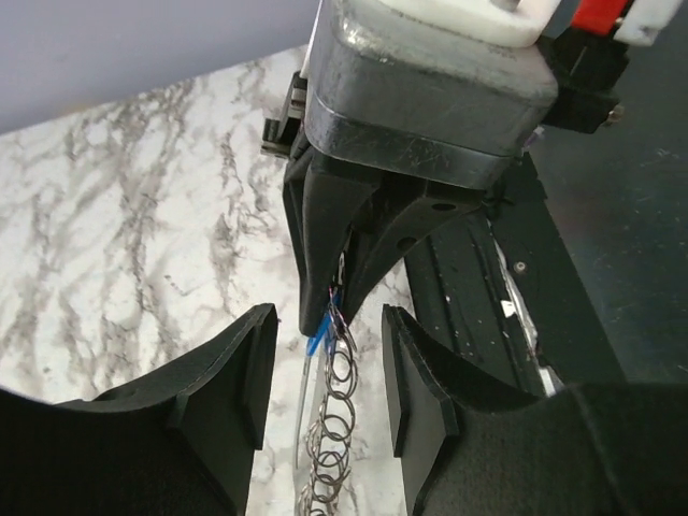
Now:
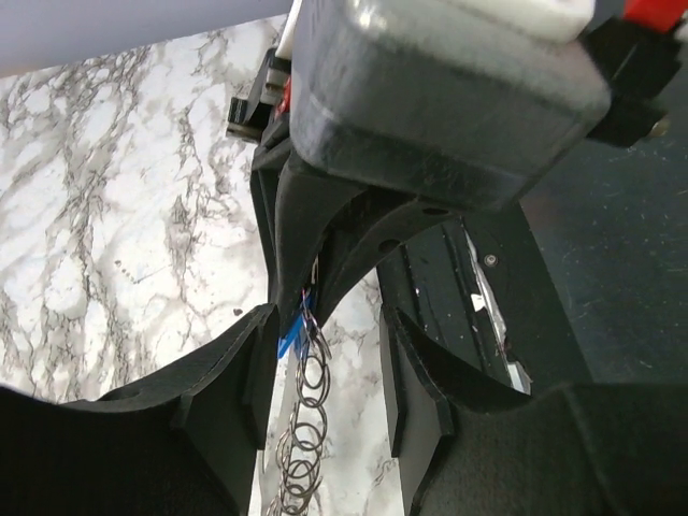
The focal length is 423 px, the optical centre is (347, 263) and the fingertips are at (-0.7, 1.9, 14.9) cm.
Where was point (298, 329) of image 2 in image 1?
[326, 325]
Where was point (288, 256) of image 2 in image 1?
[315, 255]
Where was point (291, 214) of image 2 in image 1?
[316, 214]
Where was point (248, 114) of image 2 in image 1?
[280, 131]
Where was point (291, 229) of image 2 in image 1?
[317, 229]
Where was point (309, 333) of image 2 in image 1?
[336, 329]
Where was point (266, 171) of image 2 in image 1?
[295, 181]
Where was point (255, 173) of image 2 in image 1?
[286, 185]
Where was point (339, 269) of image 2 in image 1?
[362, 267]
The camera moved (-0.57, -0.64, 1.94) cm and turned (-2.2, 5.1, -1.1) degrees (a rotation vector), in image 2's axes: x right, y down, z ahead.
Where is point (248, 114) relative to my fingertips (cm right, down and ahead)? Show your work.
Same point in image 1: (280, 131)
Lens distortion: small
Corrected for the turn = (280, 131) rotated by (2.2, -5.1, 1.1) degrees = (242, 109)
Disparity in x = 242 - 248 = -6 px, too small to triangulate
Estimated depth ≈ 16.4 cm
Right of the camera = (x - centre x) * depth / focal length = (248 - 347) * 16.4 / 423 = -3.8 cm
Down from the camera = (y - centre y) * depth / focal length = (114 - 263) * 16.4 / 423 = -5.8 cm
From the fingertips = (right, down, depth) - fingertips = (-3.8, -5.8, 16.4) - (-0.7, 1.9, 14.9) = (-3.1, -7.7, 1.5) cm
Would the fingertips close on that exact spot? no
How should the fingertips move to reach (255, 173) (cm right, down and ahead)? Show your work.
Same point in image 1: (286, 185)
Lens distortion: small
Corrected for the turn = (286, 185) rotated by (2.2, -5.1, 1.1) degrees = (248, 165)
Disparity in y = 165 - 173 = -8 px, too small to triangulate
Estimated depth ≈ 18.7 cm
Right of the camera = (x - centre x) * depth / focal length = (255 - 347) * 18.7 / 423 = -4.1 cm
Down from the camera = (y - centre y) * depth / focal length = (173 - 263) * 18.7 / 423 = -4.0 cm
From the fingertips = (right, down, depth) - fingertips = (-4.1, -4.0, 18.7) - (-0.7, 1.9, 14.9) = (-3.4, -5.9, 3.8) cm
Would the fingertips close on that exact spot? no
